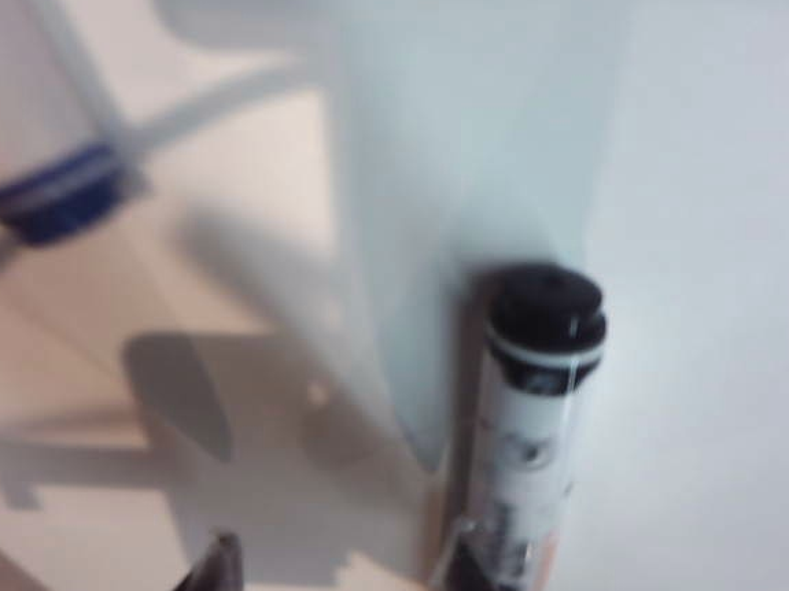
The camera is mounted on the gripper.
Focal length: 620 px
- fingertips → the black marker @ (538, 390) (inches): 1.5
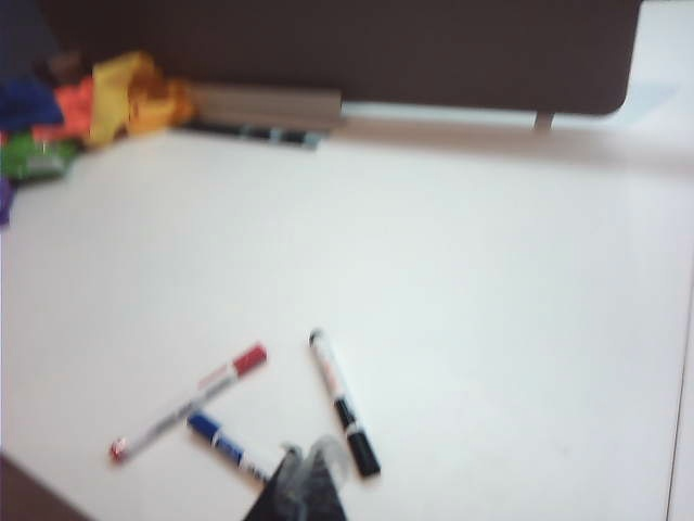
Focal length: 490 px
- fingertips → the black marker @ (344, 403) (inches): 11.9
